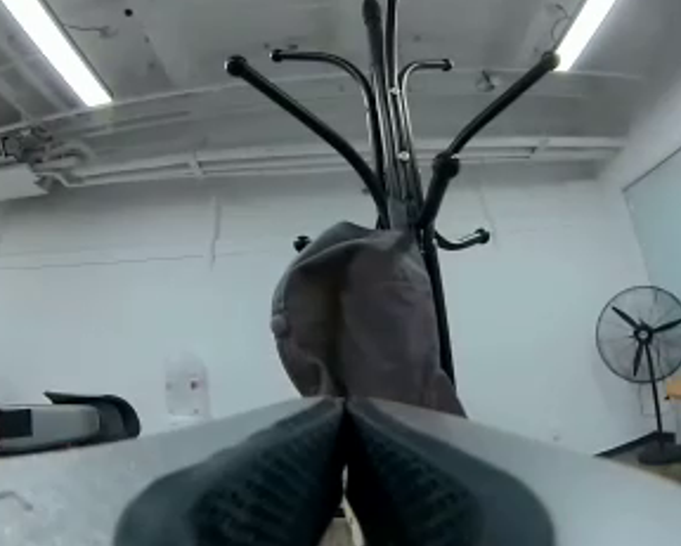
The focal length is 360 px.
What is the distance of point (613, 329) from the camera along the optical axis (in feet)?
8.642

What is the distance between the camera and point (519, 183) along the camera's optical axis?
3.184 m

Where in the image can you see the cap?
(358, 317)

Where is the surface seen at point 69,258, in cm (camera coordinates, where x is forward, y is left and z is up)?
(303.9, 265.1, 6.8)

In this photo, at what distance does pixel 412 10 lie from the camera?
249.8 cm

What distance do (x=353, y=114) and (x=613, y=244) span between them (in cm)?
283.9

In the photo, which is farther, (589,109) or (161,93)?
(589,109)

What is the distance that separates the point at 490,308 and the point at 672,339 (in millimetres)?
1579

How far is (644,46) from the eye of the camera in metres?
2.136

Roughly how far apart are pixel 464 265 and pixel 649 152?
207.9 cm

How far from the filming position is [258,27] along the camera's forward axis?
8.383 feet

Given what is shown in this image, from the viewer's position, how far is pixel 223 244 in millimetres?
3065

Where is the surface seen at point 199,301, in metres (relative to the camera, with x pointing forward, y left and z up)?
(2.947, 1.193, -0.258)

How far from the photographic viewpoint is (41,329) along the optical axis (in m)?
2.875

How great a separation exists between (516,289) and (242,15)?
3.313 m

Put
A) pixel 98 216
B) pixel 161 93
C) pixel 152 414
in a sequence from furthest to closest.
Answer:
pixel 98 216 > pixel 152 414 > pixel 161 93

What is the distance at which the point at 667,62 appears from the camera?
2028mm

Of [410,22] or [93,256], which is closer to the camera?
[410,22]
